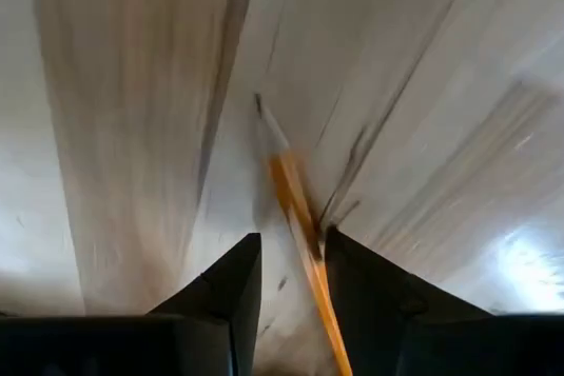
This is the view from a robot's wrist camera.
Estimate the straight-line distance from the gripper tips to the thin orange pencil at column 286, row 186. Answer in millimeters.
25 mm from the fingertips.
